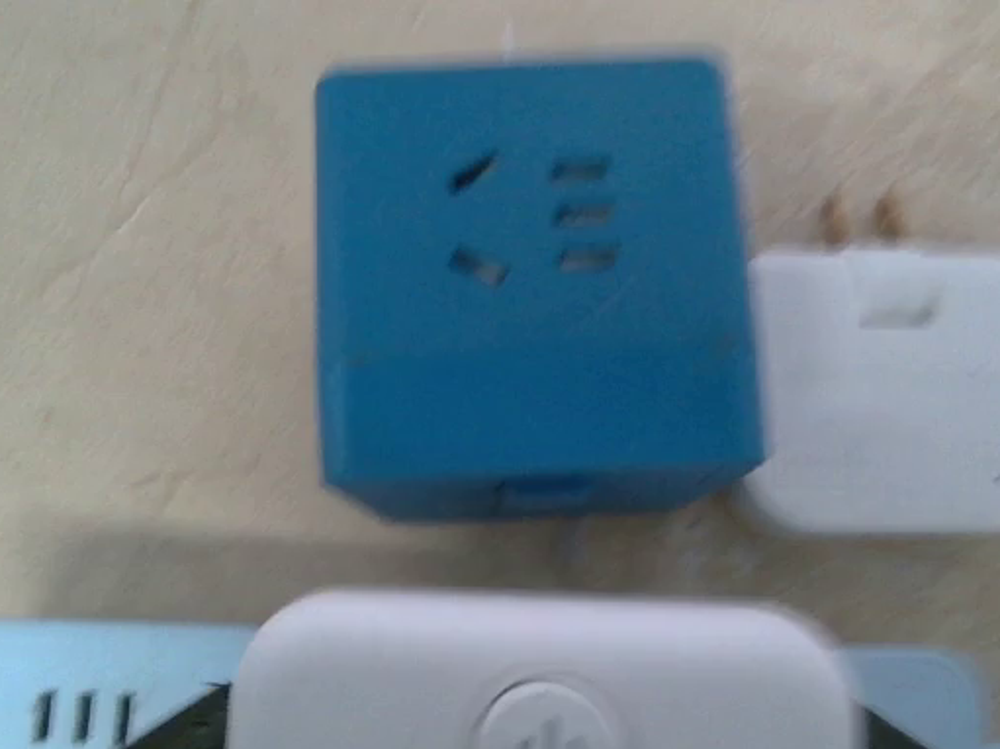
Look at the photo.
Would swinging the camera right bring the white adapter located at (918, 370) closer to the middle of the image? yes
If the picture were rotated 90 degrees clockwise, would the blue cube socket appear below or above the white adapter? above
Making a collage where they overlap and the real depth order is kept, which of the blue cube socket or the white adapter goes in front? the blue cube socket
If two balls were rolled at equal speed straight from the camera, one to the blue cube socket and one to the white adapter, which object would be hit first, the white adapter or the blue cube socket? the blue cube socket
